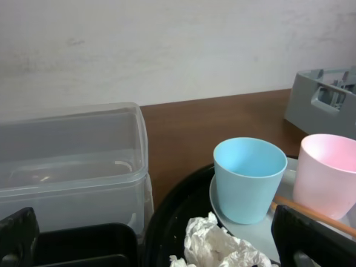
> Say which is nearer to the lens: the point at (133, 118) or the chopstick at pixel (334, 222).
the chopstick at pixel (334, 222)
> Of the pink cup at pixel (338, 174) and the point at (221, 58), which lies nearer to the camera?
the pink cup at pixel (338, 174)
> Find the distance between the point at (61, 129) and the camera.
around 379 millimeters
> Need to know the nearer one: the tissue at pixel (216, 241) or the point at (287, 202).
the tissue at pixel (216, 241)
> Who is nearer to the camera, the point at (280, 79) or the point at (336, 224)?
the point at (336, 224)
> I want to know how far the point at (52, 190) is from the camera.
around 232 millimeters
